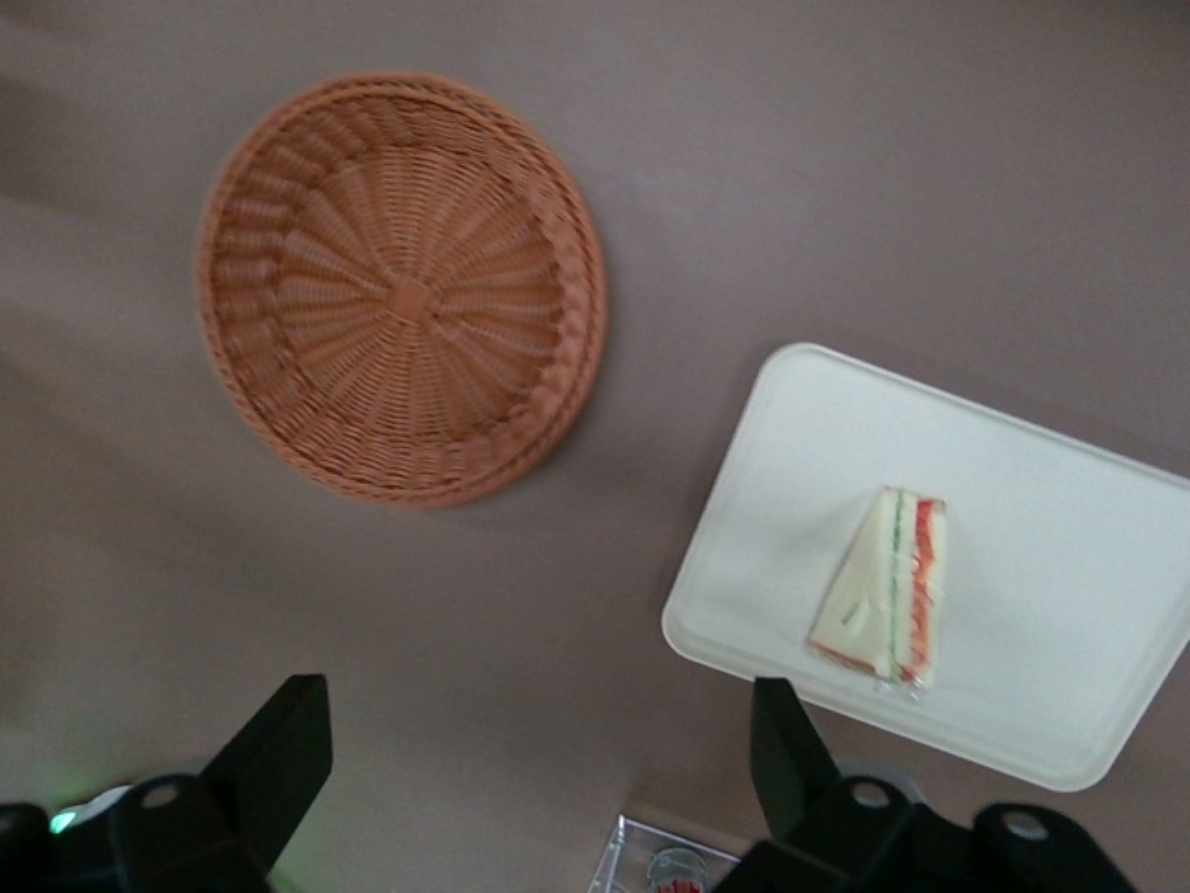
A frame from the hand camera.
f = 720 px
Which way must the reddish-brown basket at 402,287 move to reach the tray at 1068,575, left or right?
Answer: right
Can you confirm whether the reddish-brown basket at 402,287 is narrower than 20 in?
Answer: yes
If someone slid the tray at 1068,575 over to the reddish-brown basket at 402,287, would it travel up or down in the frame?
Answer: up
